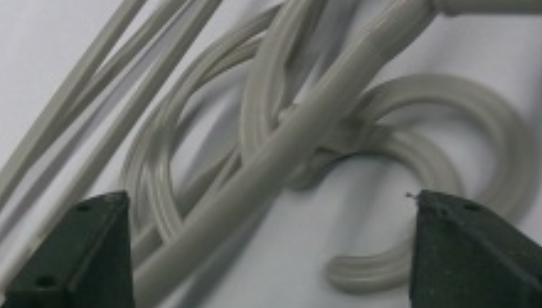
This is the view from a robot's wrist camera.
Comparing how far point x=481, y=60 and point x=114, y=1 are from the camera, the farther is point x=114, y=1.
The hooks located at x=432, y=156 has a depth from the camera of 204 millimeters.
From the lens, point x=227, y=306 is about 192 millimeters away.
Along the camera's viewing axis, point x=301, y=220 is 206 millimeters out.
In camera coordinates, point x=358, y=269 has a depth of 184 millimeters.
